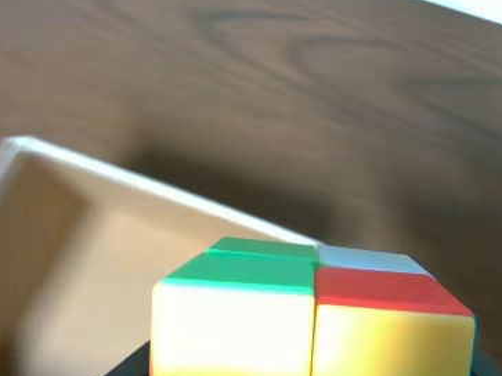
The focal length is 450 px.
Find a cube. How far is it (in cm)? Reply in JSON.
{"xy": [393, 324], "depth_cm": 6.8}
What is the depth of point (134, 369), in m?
0.073
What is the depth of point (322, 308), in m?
0.067
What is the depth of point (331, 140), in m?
0.376
